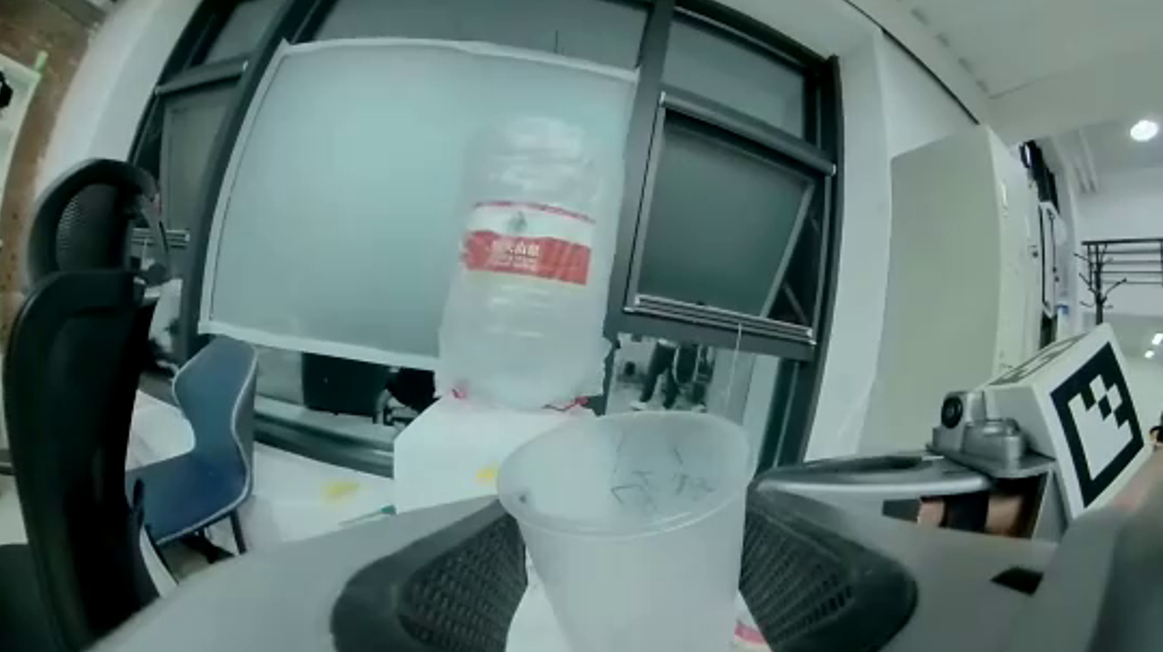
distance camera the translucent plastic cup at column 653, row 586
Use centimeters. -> 6.8
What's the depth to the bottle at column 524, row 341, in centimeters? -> 43.2
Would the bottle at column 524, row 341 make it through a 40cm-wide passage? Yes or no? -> yes
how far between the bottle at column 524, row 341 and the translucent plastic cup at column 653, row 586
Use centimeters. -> 39.9
